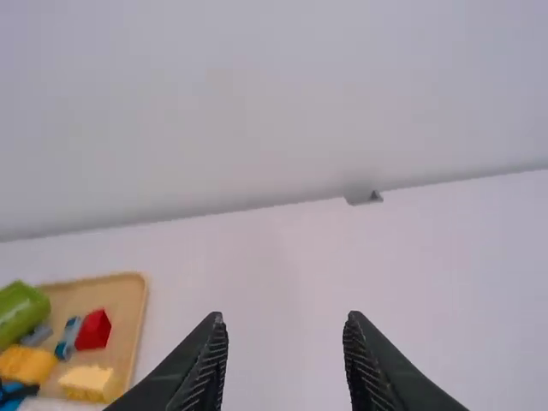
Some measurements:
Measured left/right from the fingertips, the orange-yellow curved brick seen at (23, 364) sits 26.7 cm left.
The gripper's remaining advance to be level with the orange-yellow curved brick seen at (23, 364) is 16.7 cm.
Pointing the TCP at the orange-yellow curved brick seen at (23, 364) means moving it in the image down.
